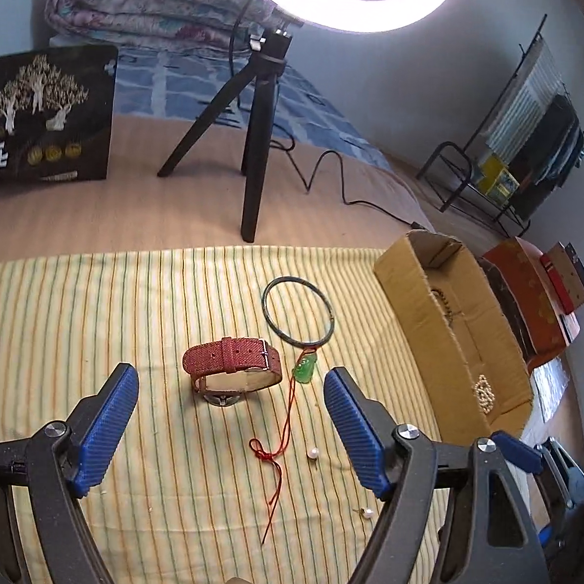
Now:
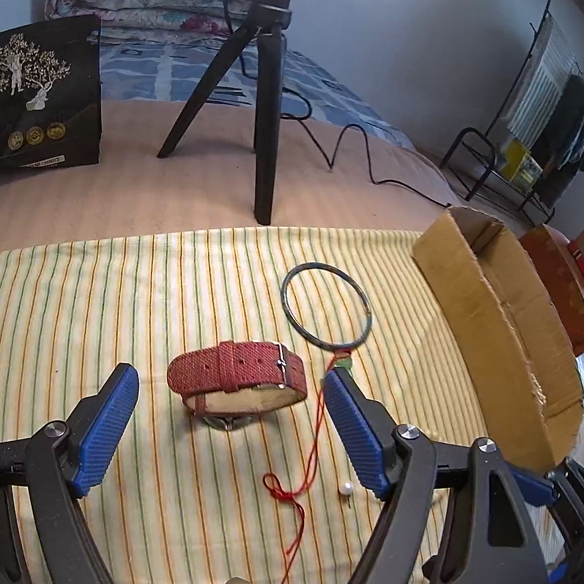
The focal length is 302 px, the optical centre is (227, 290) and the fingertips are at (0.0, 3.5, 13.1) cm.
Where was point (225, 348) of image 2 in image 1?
[226, 342]
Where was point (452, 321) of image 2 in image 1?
[405, 327]
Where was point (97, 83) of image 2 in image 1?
[110, 108]
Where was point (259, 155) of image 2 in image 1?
[249, 184]
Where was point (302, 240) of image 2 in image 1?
[280, 257]
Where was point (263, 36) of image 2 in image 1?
[260, 83]
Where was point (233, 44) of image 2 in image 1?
[233, 86]
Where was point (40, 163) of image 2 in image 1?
[55, 177]
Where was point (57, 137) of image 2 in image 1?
[74, 156]
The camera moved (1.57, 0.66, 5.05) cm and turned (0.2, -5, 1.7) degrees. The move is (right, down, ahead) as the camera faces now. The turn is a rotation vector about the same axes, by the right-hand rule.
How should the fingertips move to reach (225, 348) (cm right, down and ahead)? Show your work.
Match in image 1: (226, 342)
Lens distortion: small
With the camera's turn undone = (226, 342) rotated by (-0.2, 5, -1.7) degrees = (254, 343)
Parallax in x = 254 - 225 = 29 px
Pixels from centre = 254 - 227 = 27 px
Depth = (focal length · move right - pixels from centre · move ahead) / parallax = (302 · 1.57 - 27 · 5.05) / 29 = (474.14 - 136.35) / 29 = 337.79 / 29 = 11.6 cm
Right of the camera = (x - centre x) · depth / focal length = (225 - 227) · 11.6 / 302 = -0.1 cm
Down from the camera = (y - centre y) · depth / focal length = (348 - 290) · 11.6 / 302 = 2.2 cm
Offset = (right, down, depth) - fingertips = (-0.1, 2.2, 11.6) - (0.0, 3.5, 13.1) = (-0.1, -1.3, -1.5) cm
Would closing now pinch that exact spot? maybe
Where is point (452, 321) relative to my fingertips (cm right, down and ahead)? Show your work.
Match in image 1: (405, 327)
Lens distortion: too large to triangulate
Estimated depth ≈ 21.0 cm
Right of the camera ≈ 19.7 cm
Down from the camera ≈ 2.7 cm
Offset = (right, down, depth) - fingertips = (19.7, 2.7, 21.0) - (0.0, 3.5, 13.1) = (19.7, -0.8, 7.9) cm
Would closing now pinch that exact spot? no
